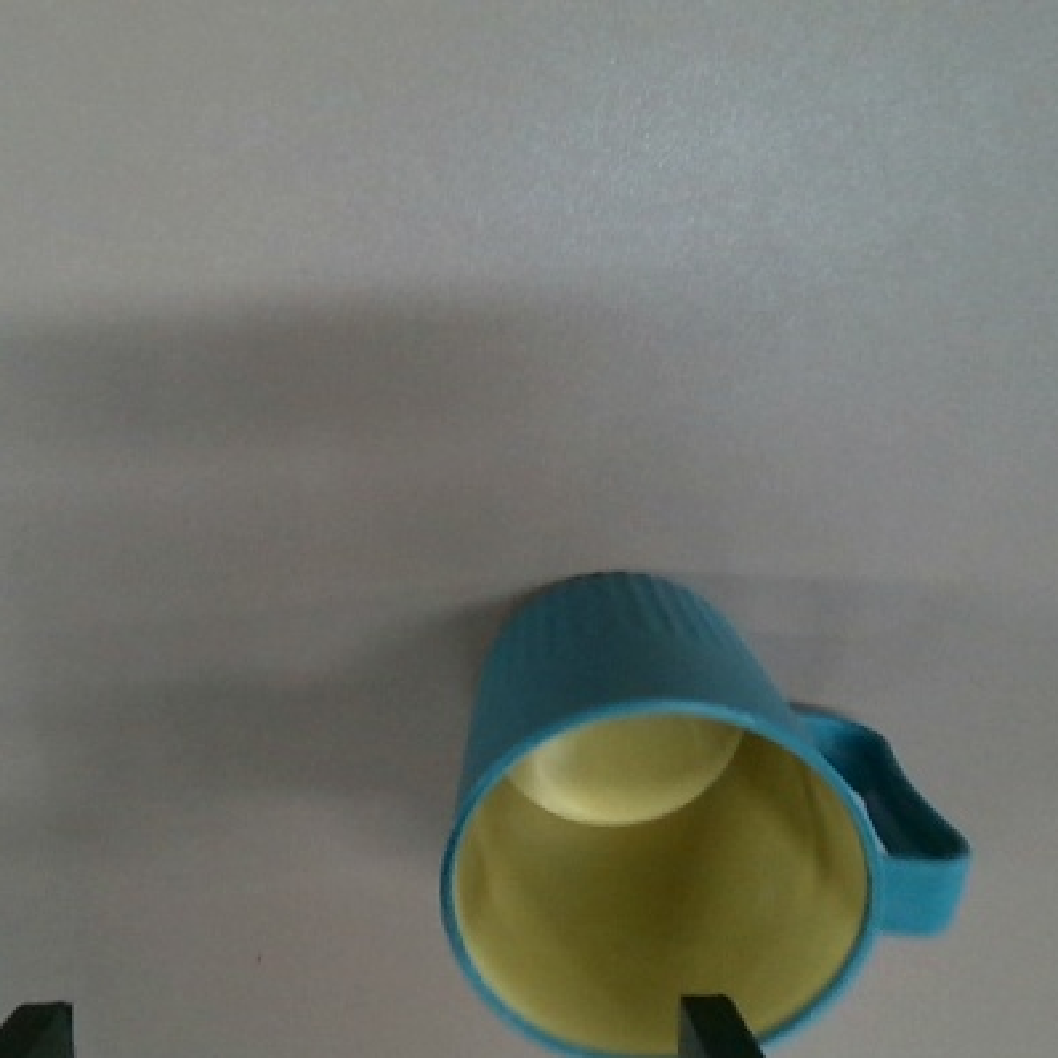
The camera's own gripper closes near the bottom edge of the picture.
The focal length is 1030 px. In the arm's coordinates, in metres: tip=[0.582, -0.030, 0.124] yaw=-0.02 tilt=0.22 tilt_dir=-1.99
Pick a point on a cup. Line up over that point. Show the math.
Cup: at (671, 836)
Going straight down, the gripper lands at: (439, 719)
Error right in the image ≈ 0.063 m
Error up in the image ≈ -0.028 m
Image right, in the arm's axes = (cos(yaw), sin(yaw)) = (cos(-0.02), sin(-0.02)) = (1.000, -0.020)
Image up, in the arm's axes = (-sin(yaw), cos(yaw)) = (0.020, 1.000)
Move = error right × image right + error up × image up = 0.063 × (1.000, -0.020) + (-0.028) × (0.020, 1.000) = (0.062, -0.029) m
New position = tip + move = (0.582, -0.030) + (0.062, -0.029) = (0.644, -0.059) m
Length of the move = √(0.062² + (-0.029)²) = 0.068 m
Lined up already (within 0.02 m)? 0.068 ≥ 0.02, so no
